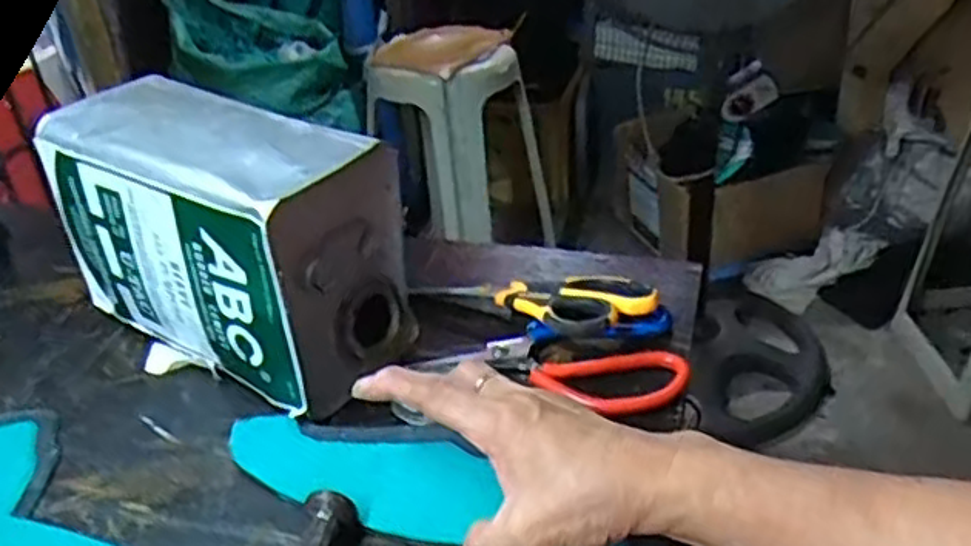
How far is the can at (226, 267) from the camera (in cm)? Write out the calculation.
Opposite edges: (59, 217), (402, 219)
True span ≈ 22.9 cm
Span in pixels = sqrt((402 - 59)^2 + (219 - 217)^2) = 343 px
Focal length ≈ 880 px
Distance from the camera = focal length * true span / span in pixels = 880 * 22.9 / 343 = 58.8 cm
